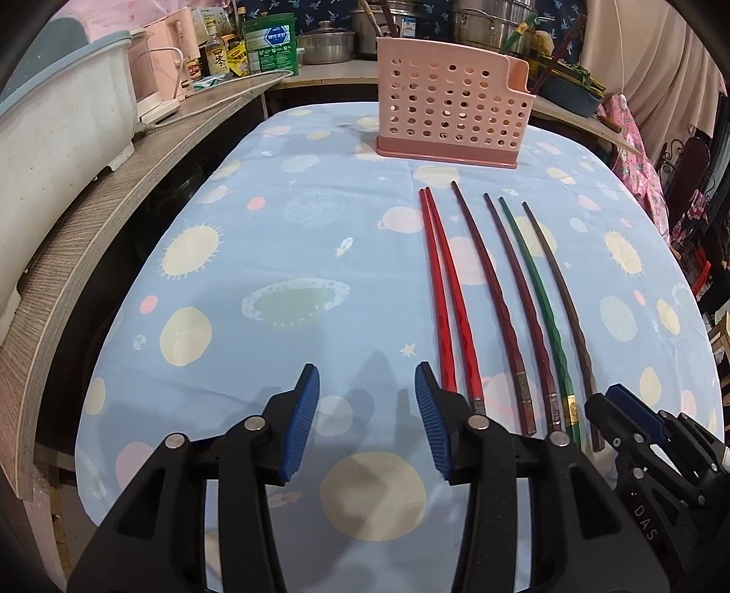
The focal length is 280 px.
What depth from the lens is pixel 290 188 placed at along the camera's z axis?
26.6cm

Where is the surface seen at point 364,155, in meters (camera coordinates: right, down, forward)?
(-0.002, -0.167, 0.304)

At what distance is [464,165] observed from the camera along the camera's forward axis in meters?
0.292

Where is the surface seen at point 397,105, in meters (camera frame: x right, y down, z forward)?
(0.034, -0.207, 0.253)

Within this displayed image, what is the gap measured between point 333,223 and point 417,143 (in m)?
0.156

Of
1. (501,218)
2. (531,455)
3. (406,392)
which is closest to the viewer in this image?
(531,455)

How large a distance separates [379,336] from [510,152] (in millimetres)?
292

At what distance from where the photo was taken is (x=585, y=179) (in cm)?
30.6

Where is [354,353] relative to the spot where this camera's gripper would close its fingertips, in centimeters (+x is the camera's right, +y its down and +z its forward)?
(-0.7, 0.0, 3.5)

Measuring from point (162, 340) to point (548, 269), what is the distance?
0.314m

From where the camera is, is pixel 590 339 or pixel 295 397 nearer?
pixel 295 397

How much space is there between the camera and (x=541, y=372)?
5.93 inches

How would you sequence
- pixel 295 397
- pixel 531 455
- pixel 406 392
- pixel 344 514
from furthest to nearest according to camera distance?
1. pixel 406 392
2. pixel 344 514
3. pixel 295 397
4. pixel 531 455

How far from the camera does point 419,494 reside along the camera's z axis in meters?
0.117

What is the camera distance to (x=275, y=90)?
51.0cm

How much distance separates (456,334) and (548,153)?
1.280 ft

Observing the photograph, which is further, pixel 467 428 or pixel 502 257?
pixel 502 257

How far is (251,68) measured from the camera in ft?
1.530

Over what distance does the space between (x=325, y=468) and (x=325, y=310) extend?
99 mm

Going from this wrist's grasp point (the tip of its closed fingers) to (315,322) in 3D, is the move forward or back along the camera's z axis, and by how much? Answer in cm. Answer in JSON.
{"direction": "forward", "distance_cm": 4.7}

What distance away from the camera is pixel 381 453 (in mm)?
132

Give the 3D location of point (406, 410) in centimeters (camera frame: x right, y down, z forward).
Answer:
(2.2, 6.3, 14.5)

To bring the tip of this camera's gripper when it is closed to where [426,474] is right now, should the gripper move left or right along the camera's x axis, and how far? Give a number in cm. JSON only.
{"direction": "right", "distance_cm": 3.2}

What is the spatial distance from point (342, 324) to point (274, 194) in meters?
0.167

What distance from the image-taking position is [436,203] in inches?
9.69

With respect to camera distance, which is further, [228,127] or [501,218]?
[228,127]

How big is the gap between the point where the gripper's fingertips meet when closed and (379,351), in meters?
0.036
